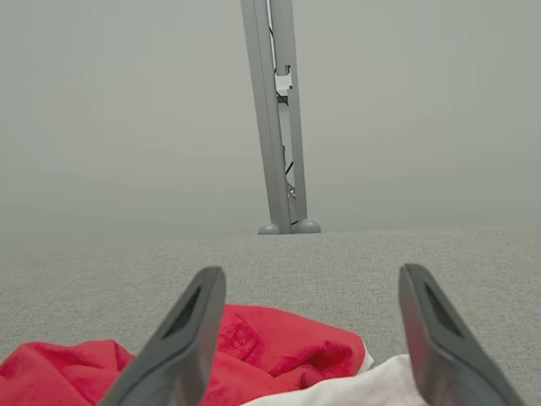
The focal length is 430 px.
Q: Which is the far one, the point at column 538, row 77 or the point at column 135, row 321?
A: The point at column 538, row 77.
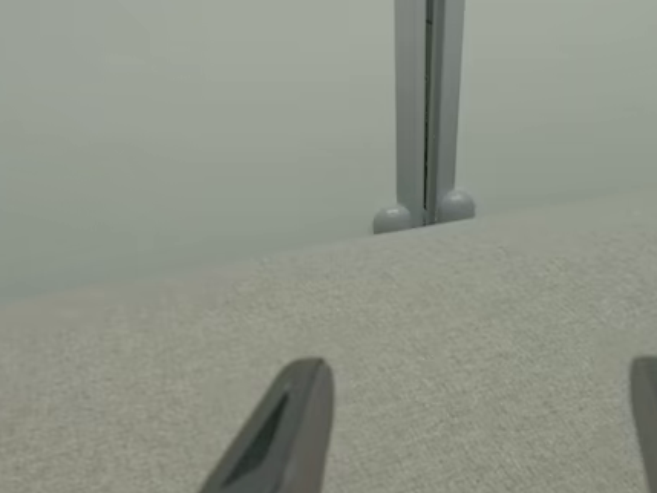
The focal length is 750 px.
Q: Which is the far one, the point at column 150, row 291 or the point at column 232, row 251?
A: The point at column 232, row 251.
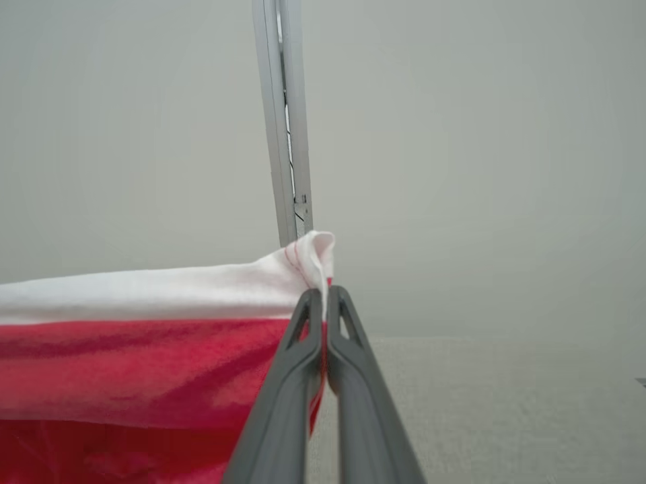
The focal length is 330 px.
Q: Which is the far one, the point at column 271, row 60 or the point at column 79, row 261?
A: The point at column 79, row 261.
